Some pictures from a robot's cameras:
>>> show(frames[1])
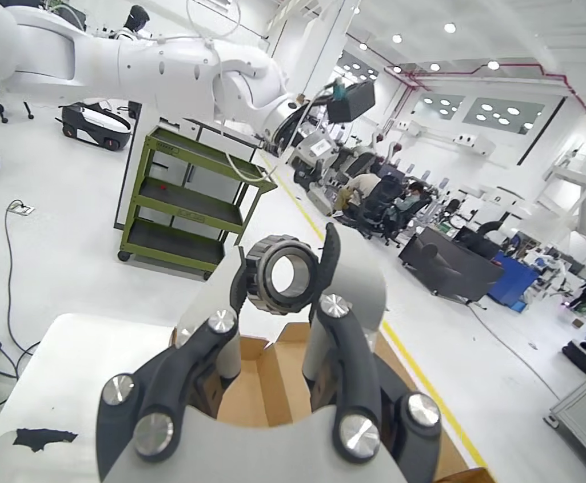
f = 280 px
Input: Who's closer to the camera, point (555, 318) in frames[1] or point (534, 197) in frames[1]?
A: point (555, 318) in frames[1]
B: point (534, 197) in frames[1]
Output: A
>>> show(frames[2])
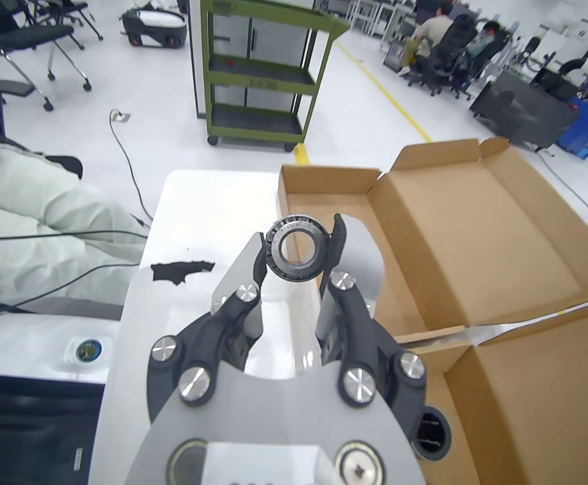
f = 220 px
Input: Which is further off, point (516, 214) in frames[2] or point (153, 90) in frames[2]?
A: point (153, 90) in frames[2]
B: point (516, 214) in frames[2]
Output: A
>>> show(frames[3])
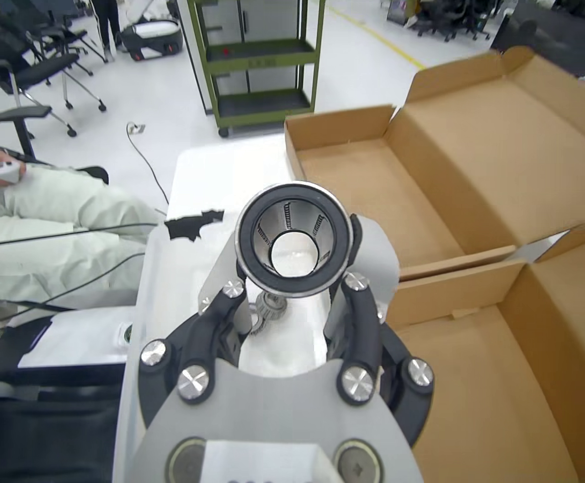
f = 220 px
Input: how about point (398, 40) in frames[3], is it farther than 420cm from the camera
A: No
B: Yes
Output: A
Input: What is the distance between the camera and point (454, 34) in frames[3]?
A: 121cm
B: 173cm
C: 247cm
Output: C
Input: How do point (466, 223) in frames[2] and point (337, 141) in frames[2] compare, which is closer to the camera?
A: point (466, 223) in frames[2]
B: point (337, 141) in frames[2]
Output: A
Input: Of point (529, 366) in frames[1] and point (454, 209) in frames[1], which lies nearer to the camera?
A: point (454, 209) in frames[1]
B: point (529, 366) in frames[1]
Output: B
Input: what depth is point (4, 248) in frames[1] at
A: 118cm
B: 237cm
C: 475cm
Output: A
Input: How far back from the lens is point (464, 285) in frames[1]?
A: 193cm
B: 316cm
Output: B
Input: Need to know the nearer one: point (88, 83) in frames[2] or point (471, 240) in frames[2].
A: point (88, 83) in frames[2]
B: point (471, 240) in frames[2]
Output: B
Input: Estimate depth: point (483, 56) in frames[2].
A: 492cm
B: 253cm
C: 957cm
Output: B
